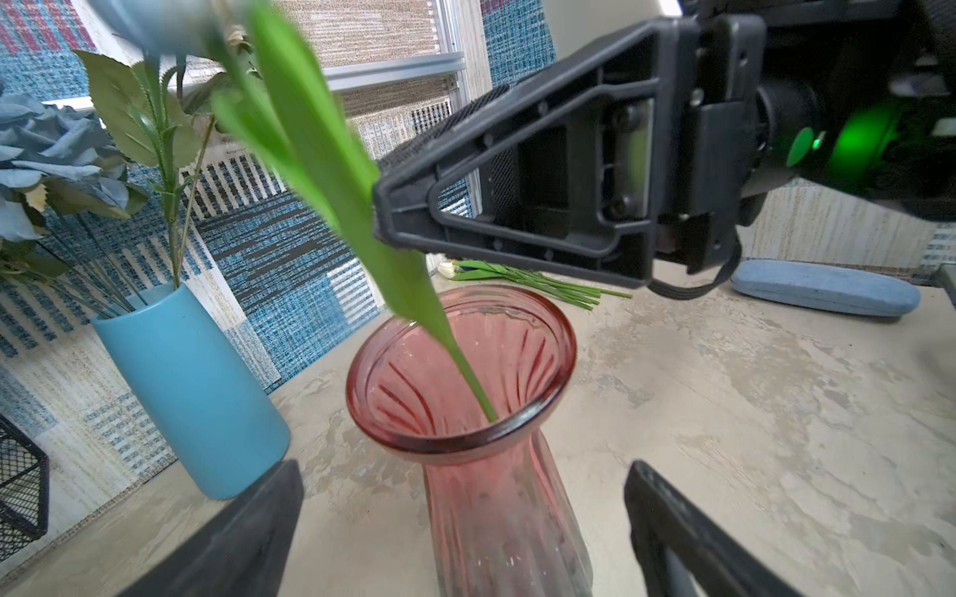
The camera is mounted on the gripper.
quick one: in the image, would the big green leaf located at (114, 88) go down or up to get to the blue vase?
Down.

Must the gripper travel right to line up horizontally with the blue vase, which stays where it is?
No.

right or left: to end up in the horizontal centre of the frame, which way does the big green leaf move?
Right.

